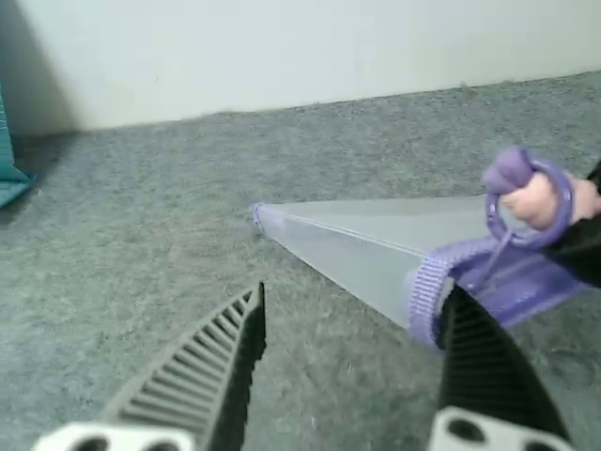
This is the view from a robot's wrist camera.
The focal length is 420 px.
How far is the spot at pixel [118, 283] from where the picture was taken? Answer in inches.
12.9 in
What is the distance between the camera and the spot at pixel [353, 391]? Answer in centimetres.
25.0 cm
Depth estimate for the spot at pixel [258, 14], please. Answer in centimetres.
43.0 cm
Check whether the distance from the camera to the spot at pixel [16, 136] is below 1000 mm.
yep
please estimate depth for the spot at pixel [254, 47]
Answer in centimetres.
45.1 cm
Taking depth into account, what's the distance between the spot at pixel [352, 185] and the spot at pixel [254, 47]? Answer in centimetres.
19.2 cm
